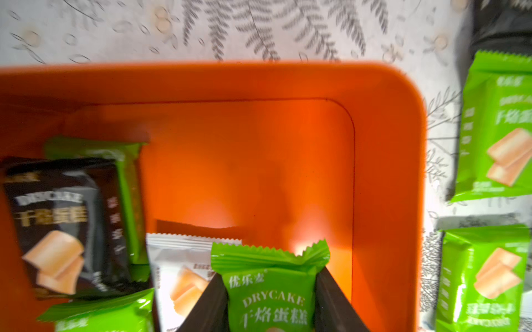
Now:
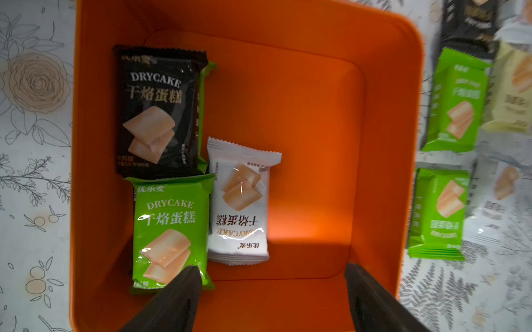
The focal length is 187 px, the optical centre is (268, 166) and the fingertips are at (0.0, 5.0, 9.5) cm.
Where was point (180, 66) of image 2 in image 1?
[75, 177]
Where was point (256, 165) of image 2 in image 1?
[205, 268]
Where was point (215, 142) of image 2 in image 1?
[156, 238]
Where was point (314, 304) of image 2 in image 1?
out of view
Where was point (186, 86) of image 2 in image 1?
[90, 197]
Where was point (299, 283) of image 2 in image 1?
out of view
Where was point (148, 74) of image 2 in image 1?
[38, 193]
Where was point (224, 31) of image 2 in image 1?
[151, 98]
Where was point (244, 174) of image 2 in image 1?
[192, 280]
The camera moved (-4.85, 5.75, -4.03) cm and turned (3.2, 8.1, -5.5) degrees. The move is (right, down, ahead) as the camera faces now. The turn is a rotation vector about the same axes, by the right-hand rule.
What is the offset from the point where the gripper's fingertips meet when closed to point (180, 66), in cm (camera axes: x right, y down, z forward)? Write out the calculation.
Same point in image 1: (75, 177)
Lens distortion: small
Without the rotation = (75, 177) rotated by (-3.2, -8.1, 5.5) degrees = (9, 167)
Parallax in x = 9 - 180 = -171 px
Pixels from centre = 9 - 268 = -259 px
Depth = (focal length · move right - pixels from centre · move ahead) / parallax = (187 · (-4.85) - (-259) · (-4.03)) / (-171) = (-906.95 - 1043.77) / (-171) = -1950.72 / (-171) = 11.4 cm
Right of the camera ≈ -5.4 cm
Down from the camera ≈ -5.7 cm
Offset = (right, down, depth) - fingertips = (-5.4, -5.7, 11.4) - (0.0, 5.0, 9.5) = (-5.4, -10.7, 1.9) cm
Between the fingers? no
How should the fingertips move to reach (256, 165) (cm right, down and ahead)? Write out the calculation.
Same point in image 1: (205, 268)
Lens distortion: small
Without the rotation = (205, 268) rotated by (-3.2, -8.1, 5.5) degrees = (160, 281)
Parallax in y = 281 - 165 = 116 px
Pixels from centre = 281 - 166 = 115 px
Depth = (focal length · move down - pixels from centre · move ahead) / parallax = (187 · 5.75 - 115 · (-4.03)) / 116 = (1075.25 - (-463.45)) / 116 = 1538.7 / 116 = 13.3 cm
Right of the camera = (x - centre x) · depth / focal length = (256 - 268) · 13.3 / 187 = -0.9 cm
Down from the camera = (y - centre y) · depth / focal length = (165 - 166) · 13.3 / 187 = -0.1 cm
Offset = (right, down, depth) - fingertips = (-0.9, -0.1, 13.3) - (0.0, 5.0, 9.5) = (-0.9, -5.1, 3.8) cm
Between the fingers? no
